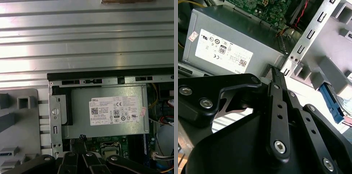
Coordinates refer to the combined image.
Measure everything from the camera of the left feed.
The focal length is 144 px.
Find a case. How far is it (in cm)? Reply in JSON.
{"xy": [98, 76], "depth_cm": 21.2}
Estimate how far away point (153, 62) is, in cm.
38.7
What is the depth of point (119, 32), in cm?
38.8
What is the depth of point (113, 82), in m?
0.215
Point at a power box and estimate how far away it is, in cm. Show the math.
Position in the image: (109, 110)
Opposite edges: (71, 113), (142, 108)
Span in pixels = sqrt((142 - 71)^2 + (113 - 108)^2) = 71 px
True span: about 11.1 cm
Depth = focal length * true span / span in pixels = 144 * 11.1 / 71 = 22.5 cm
